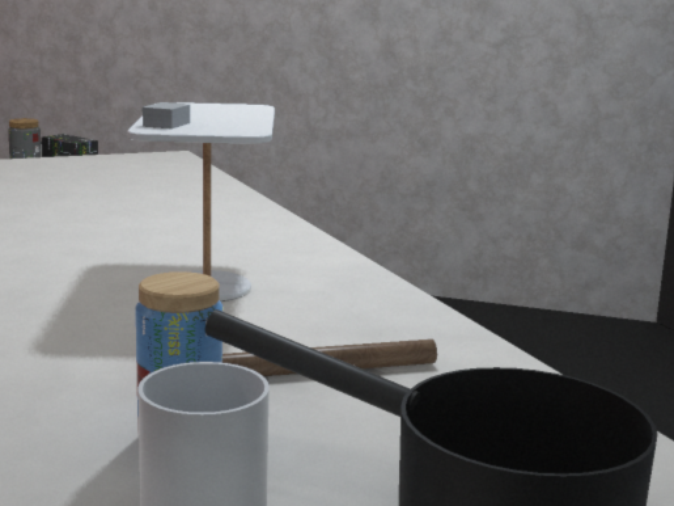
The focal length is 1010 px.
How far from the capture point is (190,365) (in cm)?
72.5

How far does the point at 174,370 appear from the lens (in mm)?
719

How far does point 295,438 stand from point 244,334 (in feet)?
0.44

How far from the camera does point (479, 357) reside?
1054 millimetres

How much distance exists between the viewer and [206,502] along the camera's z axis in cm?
66.3

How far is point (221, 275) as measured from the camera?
1264 mm

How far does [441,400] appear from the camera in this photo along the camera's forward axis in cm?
76.1

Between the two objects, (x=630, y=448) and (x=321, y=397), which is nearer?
(x=630, y=448)

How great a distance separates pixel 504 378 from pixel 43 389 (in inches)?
16.91

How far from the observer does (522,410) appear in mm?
780

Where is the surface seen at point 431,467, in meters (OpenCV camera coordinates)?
(0.060, 0.136, 0.650)

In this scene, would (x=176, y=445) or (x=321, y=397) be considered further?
(x=321, y=397)

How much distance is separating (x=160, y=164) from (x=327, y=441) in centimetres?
121.7

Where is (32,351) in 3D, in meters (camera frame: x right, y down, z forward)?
(-0.309, 0.100, 1.021)

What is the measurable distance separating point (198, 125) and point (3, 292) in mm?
315

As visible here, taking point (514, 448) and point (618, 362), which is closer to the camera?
point (514, 448)

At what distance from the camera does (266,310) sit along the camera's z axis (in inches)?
46.11
